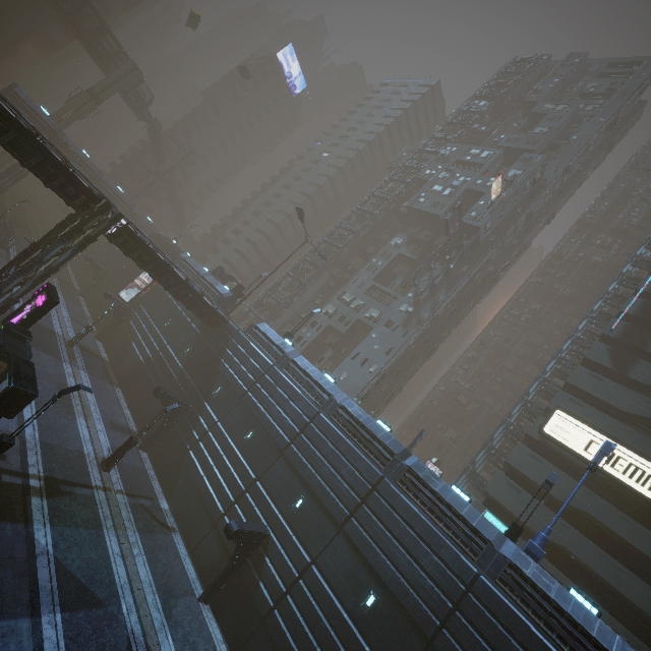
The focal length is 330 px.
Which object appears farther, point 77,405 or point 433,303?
point 433,303

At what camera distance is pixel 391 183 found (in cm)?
5569

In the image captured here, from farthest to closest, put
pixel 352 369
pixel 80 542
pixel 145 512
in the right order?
pixel 352 369 → pixel 145 512 → pixel 80 542

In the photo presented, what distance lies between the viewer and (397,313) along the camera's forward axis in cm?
4216

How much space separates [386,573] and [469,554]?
14.3ft

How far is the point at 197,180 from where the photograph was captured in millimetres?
79875

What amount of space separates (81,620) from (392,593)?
13216mm

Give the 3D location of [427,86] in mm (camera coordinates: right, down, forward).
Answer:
(23221, -54182, 73938)

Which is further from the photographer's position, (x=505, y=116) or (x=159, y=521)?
(x=505, y=116)

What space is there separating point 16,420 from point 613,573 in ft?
125

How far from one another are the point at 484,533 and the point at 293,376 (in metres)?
15.5

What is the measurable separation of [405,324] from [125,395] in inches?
1234

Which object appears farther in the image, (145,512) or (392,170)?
(392,170)

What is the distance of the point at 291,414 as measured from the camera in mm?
23188

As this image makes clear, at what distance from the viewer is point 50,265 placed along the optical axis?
2089 cm

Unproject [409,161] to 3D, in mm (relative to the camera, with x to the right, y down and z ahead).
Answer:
(14276, -27947, 55375)

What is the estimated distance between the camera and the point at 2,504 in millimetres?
13844

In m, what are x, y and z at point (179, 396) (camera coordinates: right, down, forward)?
(-12.58, 6.09, 28.06)

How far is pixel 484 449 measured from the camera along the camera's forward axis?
3152 centimetres

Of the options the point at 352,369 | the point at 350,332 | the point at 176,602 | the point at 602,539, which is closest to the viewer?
the point at 176,602

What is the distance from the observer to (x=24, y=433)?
17828 mm

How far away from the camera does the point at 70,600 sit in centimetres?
1293

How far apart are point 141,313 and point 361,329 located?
90.4 ft
